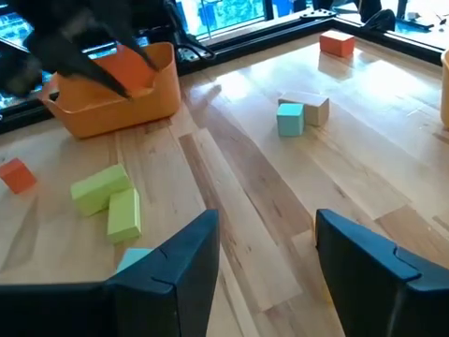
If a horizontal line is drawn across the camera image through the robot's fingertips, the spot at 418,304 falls below it.
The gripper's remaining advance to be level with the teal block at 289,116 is 275mm.
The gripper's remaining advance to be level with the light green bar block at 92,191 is 201mm.
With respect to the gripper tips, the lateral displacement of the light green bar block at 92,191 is 172mm left.
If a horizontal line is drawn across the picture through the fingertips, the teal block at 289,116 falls above it.
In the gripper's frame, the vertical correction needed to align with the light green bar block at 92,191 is 81mm down.
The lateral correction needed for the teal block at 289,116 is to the right.
